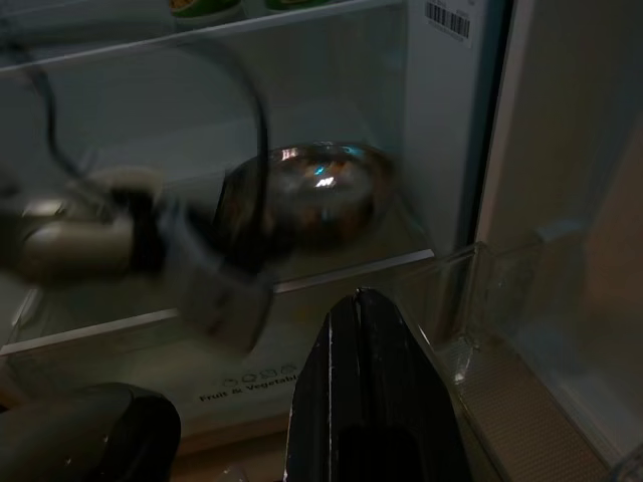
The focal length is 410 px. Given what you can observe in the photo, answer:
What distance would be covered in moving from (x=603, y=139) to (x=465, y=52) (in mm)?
102

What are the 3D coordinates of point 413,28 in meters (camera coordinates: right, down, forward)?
(0.075, -0.168, 0.329)

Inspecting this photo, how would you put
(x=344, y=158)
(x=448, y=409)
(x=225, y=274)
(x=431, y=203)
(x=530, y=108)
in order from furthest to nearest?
(x=344, y=158) → (x=431, y=203) → (x=225, y=274) → (x=530, y=108) → (x=448, y=409)

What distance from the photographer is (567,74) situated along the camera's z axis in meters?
0.177

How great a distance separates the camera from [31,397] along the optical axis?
43.4 centimetres

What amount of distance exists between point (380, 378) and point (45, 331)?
49.7cm

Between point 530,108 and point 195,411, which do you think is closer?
point 530,108

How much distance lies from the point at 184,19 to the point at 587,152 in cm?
32.1

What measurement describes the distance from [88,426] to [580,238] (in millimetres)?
381

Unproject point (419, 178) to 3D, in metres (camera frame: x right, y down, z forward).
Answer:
(0.096, -0.056, 0.399)

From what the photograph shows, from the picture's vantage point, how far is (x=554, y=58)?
0.171m

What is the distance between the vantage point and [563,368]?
273mm

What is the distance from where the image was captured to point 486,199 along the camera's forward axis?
0.224m

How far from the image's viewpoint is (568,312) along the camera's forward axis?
0.266 m

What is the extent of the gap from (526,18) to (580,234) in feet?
0.448

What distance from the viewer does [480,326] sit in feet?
0.933

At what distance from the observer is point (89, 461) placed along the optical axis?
1.040 ft

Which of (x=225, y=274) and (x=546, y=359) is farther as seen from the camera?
(x=546, y=359)

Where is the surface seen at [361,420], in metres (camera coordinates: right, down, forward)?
(0.006, 0.030, 0.065)

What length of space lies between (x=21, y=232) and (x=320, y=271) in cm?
27.7

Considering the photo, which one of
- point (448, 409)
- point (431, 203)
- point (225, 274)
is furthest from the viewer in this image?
point (431, 203)

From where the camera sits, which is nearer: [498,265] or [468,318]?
[498,265]

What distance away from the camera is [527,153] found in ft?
0.658
